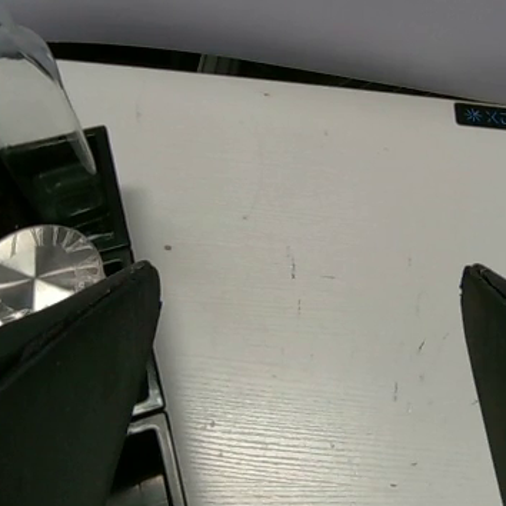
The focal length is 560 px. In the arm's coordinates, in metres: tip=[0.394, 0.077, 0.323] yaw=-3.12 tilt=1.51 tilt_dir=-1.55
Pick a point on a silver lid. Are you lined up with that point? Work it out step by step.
Silver lid: pixel (42, 263)
Spot straight below the gripper: (288, 485)
Error right in the picture ≈ -0.142 m
Error up in the picture ≈ 0.081 m
Picture right, in the arm's axes = (cos(yaw), sin(yaw)) = (cos(-3.12), sin(-3.12)) = (-1.000, -0.022)
Picture up, in the arm's axes = (-sin(yaw), cos(yaw)) = (0.022, -1.000)
Move = error right × picture right + error up × picture up = -0.142 × (-1.000, -0.022) + 0.081 × (0.022, -1.000) = (0.144, -0.078) m
New position = tip + move = (0.394, 0.077) + (0.144, -0.078) = (0.538, -0.001) m
Distance to move = √(0.144² + (-0.078)²) = 0.164 m
Lined up (within 0.02 m)? 0.164 ≥ 0.02, so no
